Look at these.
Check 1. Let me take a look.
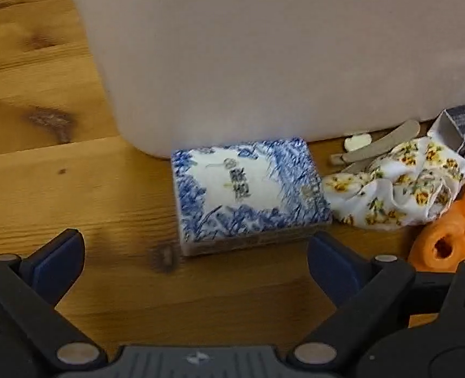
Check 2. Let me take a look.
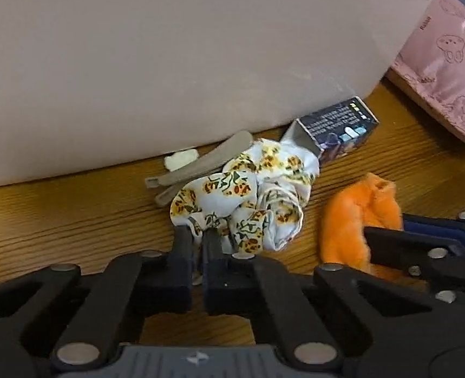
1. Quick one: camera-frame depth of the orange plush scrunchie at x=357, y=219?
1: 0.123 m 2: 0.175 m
2
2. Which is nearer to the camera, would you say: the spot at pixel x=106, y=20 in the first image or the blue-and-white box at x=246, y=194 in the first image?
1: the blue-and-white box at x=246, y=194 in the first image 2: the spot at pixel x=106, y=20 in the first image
2
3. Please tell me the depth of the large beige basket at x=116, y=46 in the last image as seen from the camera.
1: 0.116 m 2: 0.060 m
1
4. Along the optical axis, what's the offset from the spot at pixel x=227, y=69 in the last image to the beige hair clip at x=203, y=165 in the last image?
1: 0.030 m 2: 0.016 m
1
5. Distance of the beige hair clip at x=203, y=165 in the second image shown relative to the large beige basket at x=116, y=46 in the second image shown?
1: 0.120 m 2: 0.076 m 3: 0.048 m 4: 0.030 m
2
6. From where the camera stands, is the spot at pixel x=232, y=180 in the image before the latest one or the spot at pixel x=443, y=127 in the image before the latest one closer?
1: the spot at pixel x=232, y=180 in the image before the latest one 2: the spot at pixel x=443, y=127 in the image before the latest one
1
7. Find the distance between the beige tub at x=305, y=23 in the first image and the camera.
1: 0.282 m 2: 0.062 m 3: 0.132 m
3
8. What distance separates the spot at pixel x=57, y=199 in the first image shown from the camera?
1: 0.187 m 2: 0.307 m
1
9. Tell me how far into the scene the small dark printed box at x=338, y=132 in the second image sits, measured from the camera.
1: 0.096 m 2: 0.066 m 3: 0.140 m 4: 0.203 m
4
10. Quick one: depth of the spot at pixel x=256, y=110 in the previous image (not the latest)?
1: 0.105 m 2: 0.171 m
2
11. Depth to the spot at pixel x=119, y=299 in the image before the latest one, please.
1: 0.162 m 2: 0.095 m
1
